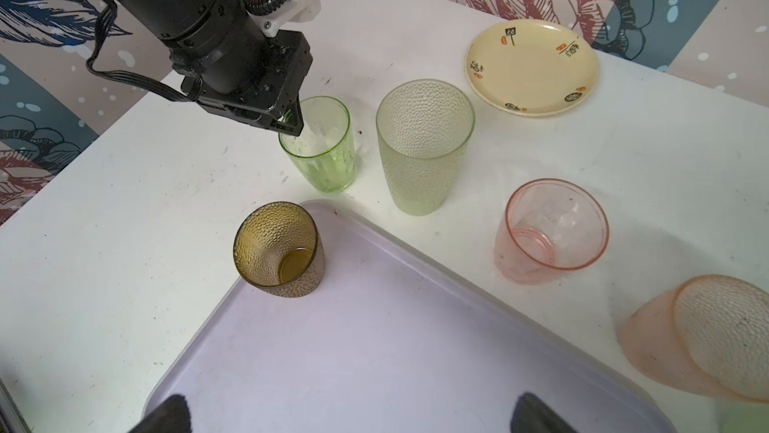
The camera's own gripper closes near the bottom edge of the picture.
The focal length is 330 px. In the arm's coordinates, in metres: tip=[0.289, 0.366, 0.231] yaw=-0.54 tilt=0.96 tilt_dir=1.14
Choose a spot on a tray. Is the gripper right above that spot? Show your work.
Tray: at (391, 365)
Where the gripper would land: (388, 410)
Gap right in the picture ≈ 0.005 m
Gap up in the picture ≈ 0.033 m
Picture right, in the arm's axes = (cos(yaw), sin(yaw)) = (cos(-0.54), sin(-0.54)) = (0.858, -0.514)
Picture up, in the arm's axes = (-sin(yaw), cos(yaw)) = (0.514, 0.858)
Move = gap right × picture right + gap up × picture up = 0.005 × (0.858, -0.514) + 0.033 × (0.514, 0.858) = (0.021, 0.026) m
Target = tip + move = (0.289, 0.366) + (0.021, 0.026) = (0.310, 0.392) m
Distance to move = √(0.021² + 0.026²) = 0.033 m
Lined up (within 0.02 m)? 0.033 ≥ 0.02, so no
